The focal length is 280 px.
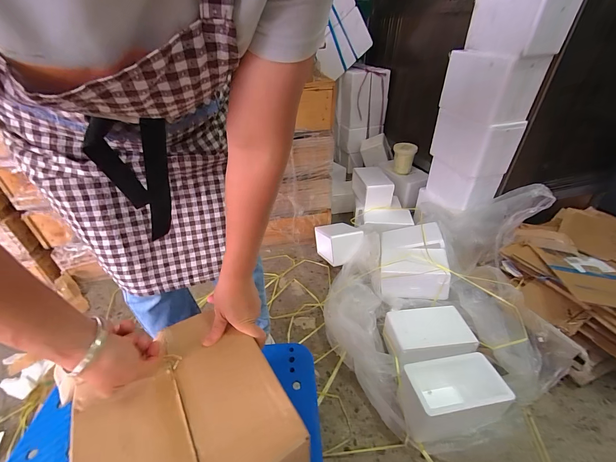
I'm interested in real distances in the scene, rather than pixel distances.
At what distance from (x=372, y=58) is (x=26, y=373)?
212.4 centimetres

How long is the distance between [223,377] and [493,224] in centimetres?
104.3

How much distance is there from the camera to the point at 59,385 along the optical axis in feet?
1.96

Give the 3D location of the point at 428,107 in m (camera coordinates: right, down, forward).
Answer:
(0.654, -0.670, 1.527)

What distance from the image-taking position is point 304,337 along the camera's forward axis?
927mm

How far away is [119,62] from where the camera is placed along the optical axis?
8.16 inches

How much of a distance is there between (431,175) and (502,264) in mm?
478

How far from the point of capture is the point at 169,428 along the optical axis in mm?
354

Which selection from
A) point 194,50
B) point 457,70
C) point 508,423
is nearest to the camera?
point 194,50

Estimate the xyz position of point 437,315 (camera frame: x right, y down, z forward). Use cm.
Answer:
(40.7, 26.5, 88.5)

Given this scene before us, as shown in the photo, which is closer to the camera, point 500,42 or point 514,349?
point 514,349

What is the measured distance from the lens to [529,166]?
1180mm

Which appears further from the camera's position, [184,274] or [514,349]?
[514,349]

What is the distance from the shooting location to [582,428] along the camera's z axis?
2.321 ft

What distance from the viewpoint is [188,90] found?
26.4 centimetres

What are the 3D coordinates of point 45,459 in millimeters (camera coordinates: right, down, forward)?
(-474, 413, 508)

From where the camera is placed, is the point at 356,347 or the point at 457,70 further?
the point at 457,70

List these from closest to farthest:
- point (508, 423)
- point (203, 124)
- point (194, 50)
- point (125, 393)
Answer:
point (194, 50) < point (125, 393) < point (203, 124) < point (508, 423)

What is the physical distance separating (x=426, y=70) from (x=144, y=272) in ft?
5.53

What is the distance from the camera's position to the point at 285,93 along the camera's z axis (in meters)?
0.29

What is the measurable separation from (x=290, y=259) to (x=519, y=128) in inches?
39.78

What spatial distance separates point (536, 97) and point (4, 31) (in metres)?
1.28

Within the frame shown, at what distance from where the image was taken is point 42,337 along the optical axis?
10.58 inches
